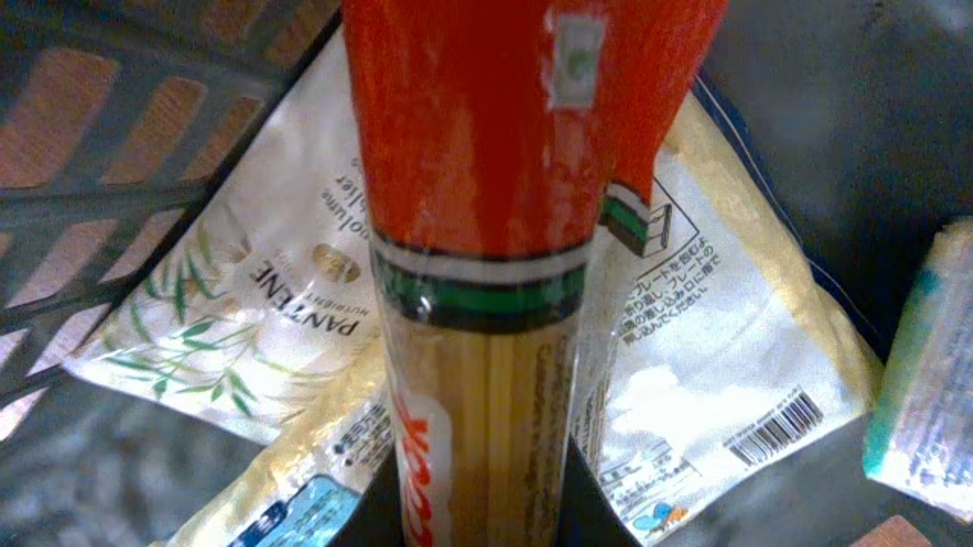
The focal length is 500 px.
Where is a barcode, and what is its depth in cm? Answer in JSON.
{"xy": [782, 427], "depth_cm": 13.7}
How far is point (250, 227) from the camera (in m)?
0.12
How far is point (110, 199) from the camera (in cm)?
10.1
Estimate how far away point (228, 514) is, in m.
0.14
